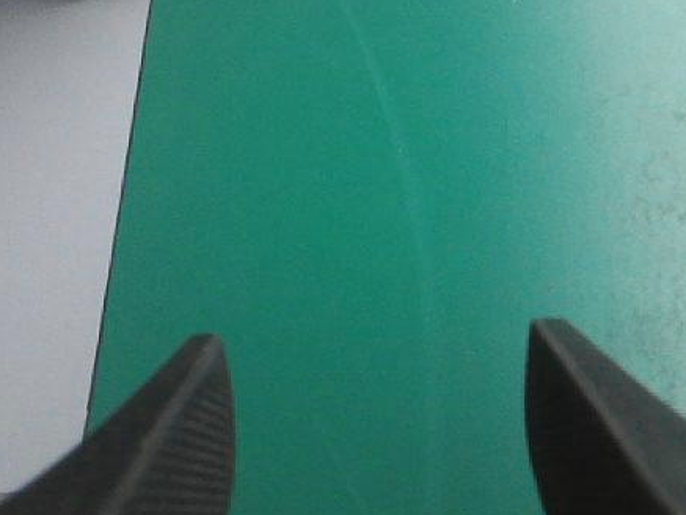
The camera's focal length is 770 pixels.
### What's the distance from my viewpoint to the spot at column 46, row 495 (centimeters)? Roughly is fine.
8 centimeters

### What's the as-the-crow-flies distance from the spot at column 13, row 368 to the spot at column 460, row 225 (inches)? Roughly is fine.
71 inches

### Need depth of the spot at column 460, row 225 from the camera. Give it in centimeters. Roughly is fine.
42 centimeters

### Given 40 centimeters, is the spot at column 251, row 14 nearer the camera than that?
No

